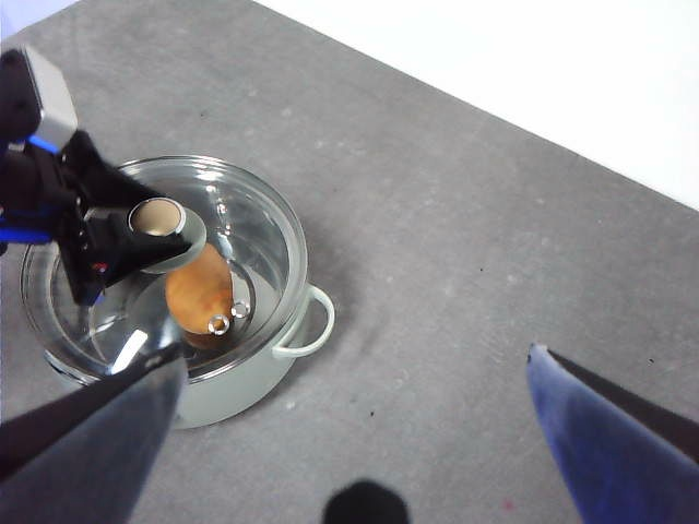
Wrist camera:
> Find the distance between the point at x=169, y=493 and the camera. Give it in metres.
0.459 metres
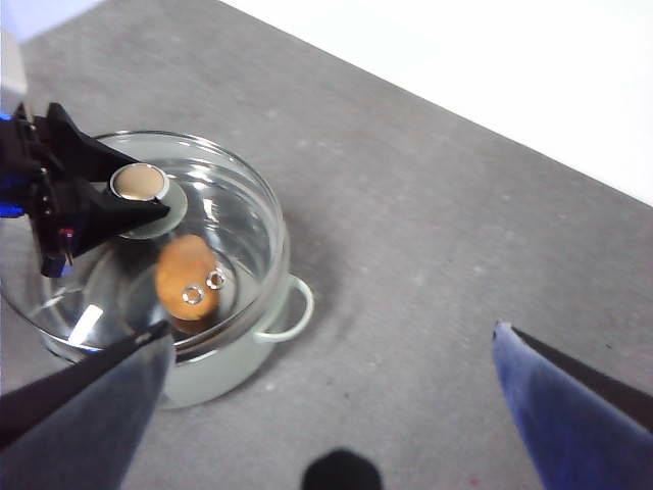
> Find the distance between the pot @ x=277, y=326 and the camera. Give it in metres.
0.443 metres
